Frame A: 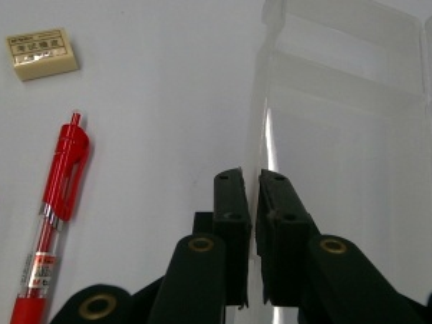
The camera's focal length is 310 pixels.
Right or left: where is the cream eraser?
left
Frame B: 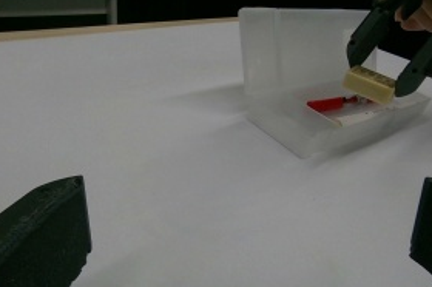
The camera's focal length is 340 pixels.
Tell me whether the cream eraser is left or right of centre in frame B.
right
